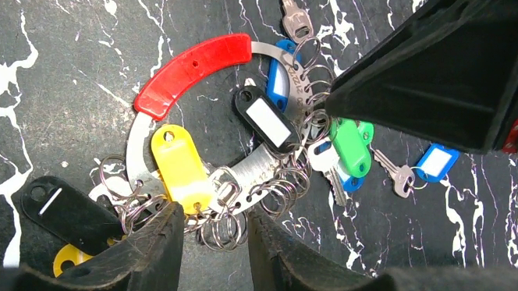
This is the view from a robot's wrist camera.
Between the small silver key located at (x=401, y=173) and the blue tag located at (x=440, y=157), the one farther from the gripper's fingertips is the blue tag.
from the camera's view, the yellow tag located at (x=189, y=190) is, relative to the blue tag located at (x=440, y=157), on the left.
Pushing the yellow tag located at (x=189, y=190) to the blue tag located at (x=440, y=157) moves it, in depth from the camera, farther
